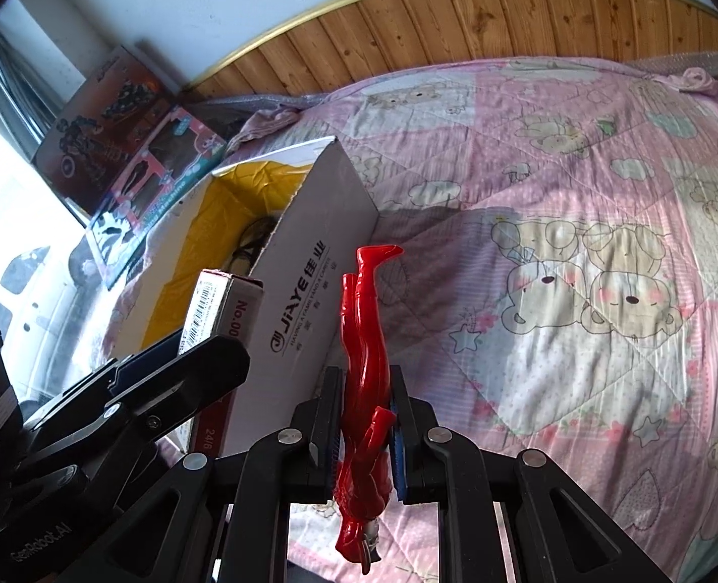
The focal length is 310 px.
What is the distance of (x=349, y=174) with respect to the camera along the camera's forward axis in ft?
1.003

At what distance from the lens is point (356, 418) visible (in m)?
0.096

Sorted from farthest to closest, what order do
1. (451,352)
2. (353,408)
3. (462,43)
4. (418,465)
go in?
(462,43) → (451,352) → (353,408) → (418,465)

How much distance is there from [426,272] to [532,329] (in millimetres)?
119

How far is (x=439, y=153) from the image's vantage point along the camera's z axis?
0.388 metres

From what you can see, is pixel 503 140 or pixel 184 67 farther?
pixel 184 67

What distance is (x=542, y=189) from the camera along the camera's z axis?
287 millimetres

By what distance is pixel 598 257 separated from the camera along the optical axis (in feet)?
0.747

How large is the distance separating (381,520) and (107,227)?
0.936 meters

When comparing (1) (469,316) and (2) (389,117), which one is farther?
(2) (389,117)

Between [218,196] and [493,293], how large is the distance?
0.385 meters

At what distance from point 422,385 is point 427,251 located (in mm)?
138

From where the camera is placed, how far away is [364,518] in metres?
0.091

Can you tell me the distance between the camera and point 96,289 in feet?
2.174

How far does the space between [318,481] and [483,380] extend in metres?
0.199

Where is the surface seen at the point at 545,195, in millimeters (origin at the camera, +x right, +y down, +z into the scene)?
(204, -105, 285)

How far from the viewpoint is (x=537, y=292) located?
24.3 cm

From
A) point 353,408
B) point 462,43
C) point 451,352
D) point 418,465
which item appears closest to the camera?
point 418,465

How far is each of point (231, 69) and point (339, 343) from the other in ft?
2.571

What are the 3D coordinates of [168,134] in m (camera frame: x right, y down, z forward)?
(-0.527, -0.437, 0.664)

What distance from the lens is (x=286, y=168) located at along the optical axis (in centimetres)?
34.5

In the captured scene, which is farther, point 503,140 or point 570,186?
point 503,140

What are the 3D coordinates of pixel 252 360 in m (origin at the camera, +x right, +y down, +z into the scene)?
(-0.079, 0.051, 0.218)
